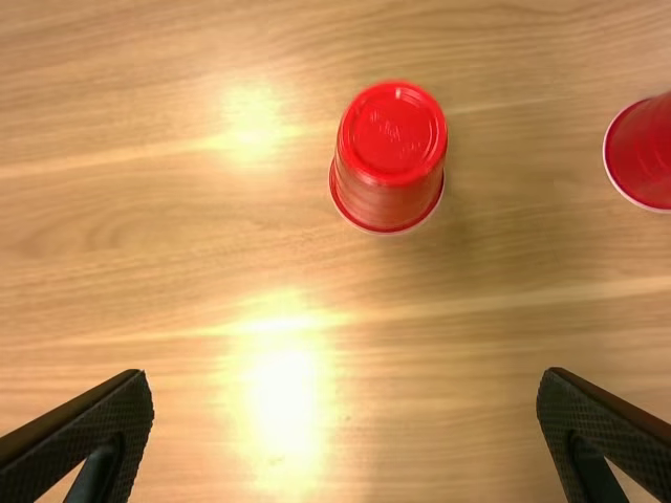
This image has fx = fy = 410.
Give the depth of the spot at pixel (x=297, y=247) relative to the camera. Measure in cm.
about 34.6 centimetres

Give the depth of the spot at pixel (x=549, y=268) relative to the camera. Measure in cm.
about 33.0 centimetres

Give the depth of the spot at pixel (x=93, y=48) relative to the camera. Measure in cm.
about 36.7 centimetres

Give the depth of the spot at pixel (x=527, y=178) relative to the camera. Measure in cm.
about 33.4 centimetres

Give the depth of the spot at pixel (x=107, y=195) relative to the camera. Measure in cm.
about 36.1 centimetres

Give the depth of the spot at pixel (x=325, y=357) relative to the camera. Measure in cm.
about 33.9 centimetres

